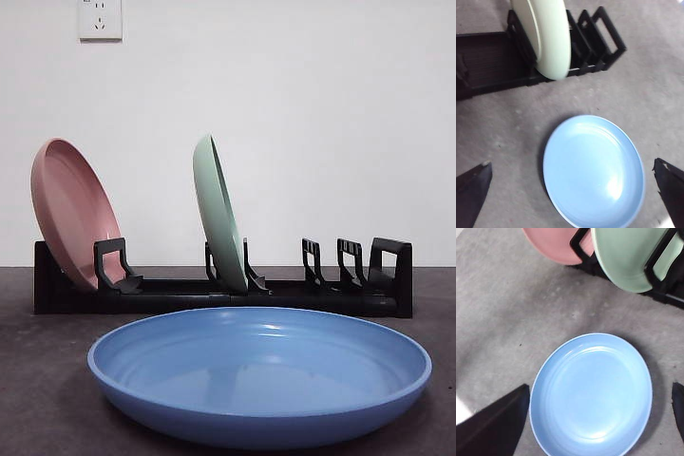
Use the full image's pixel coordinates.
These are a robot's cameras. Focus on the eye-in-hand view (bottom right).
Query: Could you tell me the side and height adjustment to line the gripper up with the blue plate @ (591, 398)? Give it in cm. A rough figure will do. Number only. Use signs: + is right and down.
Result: (-1, +16)
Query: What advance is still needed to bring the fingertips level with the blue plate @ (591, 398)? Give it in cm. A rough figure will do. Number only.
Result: 22
